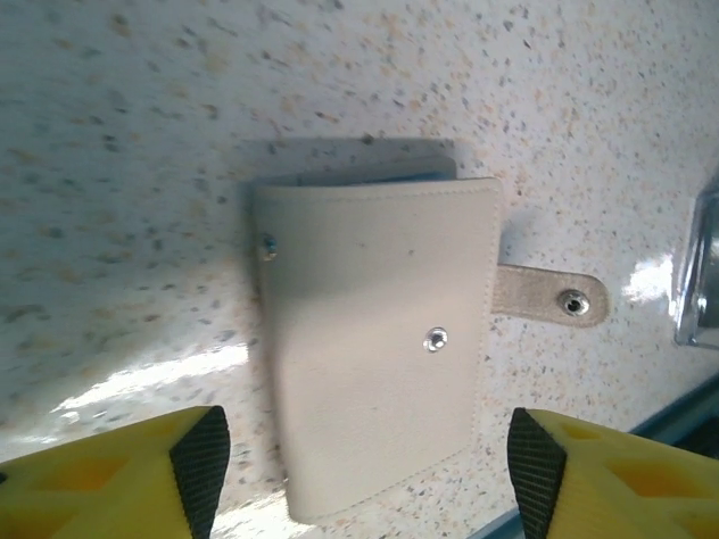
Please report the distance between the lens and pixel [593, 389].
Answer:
Close to 256 mm.
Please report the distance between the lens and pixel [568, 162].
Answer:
Close to 191 mm.
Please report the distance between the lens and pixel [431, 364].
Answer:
Close to 147 mm.
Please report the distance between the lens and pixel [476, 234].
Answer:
Close to 143 mm.
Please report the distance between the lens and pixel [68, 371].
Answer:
Close to 104 mm.
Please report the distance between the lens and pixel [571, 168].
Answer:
Close to 194 mm.
